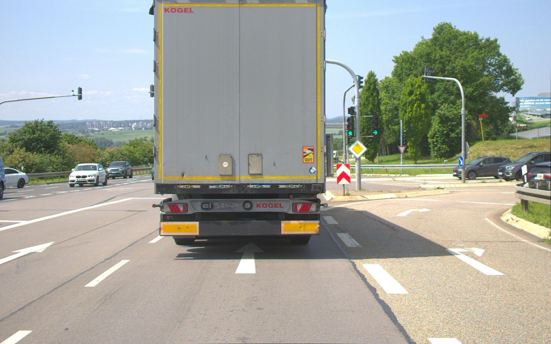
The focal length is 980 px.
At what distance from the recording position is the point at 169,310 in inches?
394

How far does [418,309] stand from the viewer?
33.1ft

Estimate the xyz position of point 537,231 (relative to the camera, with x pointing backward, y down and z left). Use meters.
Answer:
(-20.59, 1.31, -5.53)

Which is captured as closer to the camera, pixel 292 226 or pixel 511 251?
pixel 292 226

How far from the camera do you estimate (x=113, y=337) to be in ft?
27.9

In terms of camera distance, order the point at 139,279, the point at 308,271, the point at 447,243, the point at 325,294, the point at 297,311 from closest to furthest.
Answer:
the point at 297,311
the point at 325,294
the point at 139,279
the point at 308,271
the point at 447,243

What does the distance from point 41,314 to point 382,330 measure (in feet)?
11.1

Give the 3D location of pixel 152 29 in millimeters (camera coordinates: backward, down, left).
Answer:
(-14069, -1976, 1737)

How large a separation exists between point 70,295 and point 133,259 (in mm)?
3917

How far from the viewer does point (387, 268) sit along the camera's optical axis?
13883 mm

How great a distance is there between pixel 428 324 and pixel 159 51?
6589mm

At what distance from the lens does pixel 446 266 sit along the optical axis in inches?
557

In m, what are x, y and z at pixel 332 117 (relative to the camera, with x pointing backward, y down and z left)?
(-14.03, -0.72, -0.84)

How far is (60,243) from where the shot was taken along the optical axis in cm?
1755

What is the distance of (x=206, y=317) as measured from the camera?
377 inches

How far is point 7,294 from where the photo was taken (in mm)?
11151

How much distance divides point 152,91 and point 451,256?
546 centimetres

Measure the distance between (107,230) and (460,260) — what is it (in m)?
8.54

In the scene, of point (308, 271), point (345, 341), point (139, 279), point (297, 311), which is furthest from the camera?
point (308, 271)

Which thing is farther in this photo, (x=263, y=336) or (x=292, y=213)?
(x=292, y=213)

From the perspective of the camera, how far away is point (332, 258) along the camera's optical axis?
49.0 ft

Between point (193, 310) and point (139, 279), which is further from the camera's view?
point (139, 279)

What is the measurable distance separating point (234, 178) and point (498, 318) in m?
5.50
